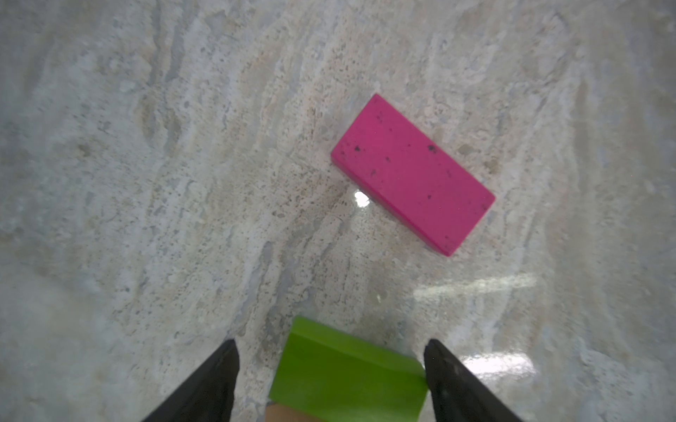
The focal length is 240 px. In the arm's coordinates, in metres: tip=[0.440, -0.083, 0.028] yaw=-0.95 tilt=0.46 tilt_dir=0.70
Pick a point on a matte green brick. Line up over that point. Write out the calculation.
Matte green brick: at (348, 372)
Spot straight below the gripper: (333, 348)
Gap right in the picture: about 0.006 m
Gap up in the picture: about -0.005 m
Picture right, in the arm's axes = (cos(yaw), sin(yaw)) = (cos(-0.95), sin(-0.95)) = (0.582, -0.813)
Picture up, in the arm's axes = (-sin(yaw), cos(yaw)) = (0.813, 0.582)
Move = gap right * picture right + gap up * picture up = 0.006 * (0.582, -0.813) + (-0.005) * (0.813, 0.582) = (-0.001, -0.008) m
Target = tip + move = (0.440, -0.083) + (-0.001, -0.008) = (0.439, -0.091) m
Distance to move = sqrt((-0.001)^2 + (-0.008)^2) = 0.008 m
Lined up already (within 0.02 m)? 0.008 < 0.02, so yes
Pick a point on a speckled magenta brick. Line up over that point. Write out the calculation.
Speckled magenta brick: at (413, 174)
Spot straight below the gripper: (333, 348)
Gap right in the picture: about 0.032 m
Gap up in the picture: about 0.065 m
Picture right, in the arm's axes = (cos(yaw), sin(yaw)) = (cos(-0.95), sin(-0.95)) = (0.582, -0.813)
Picture up, in the arm's axes = (-sin(yaw), cos(yaw)) = (0.813, 0.582)
Move = gap right * picture right + gap up * picture up = 0.032 * (0.582, -0.813) + 0.065 * (0.813, 0.582) = (0.071, 0.012) m
Target = tip + move = (0.440, -0.083) + (0.071, 0.012) = (0.511, -0.071) m
Distance to move = sqrt(0.071^2 + 0.012^2) = 0.072 m
Lined up already (within 0.02 m)? 0.072 >= 0.02, so no
